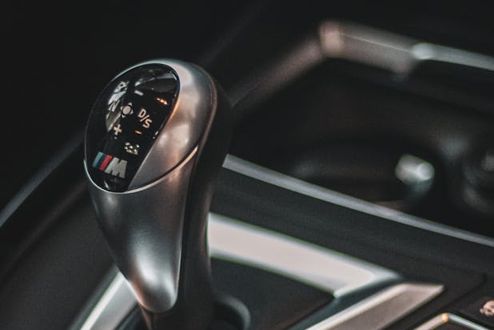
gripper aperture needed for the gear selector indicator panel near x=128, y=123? about 2.4 centimeters
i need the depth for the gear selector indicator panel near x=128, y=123 about 58.7 centimeters
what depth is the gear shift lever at about 59.3 centimeters
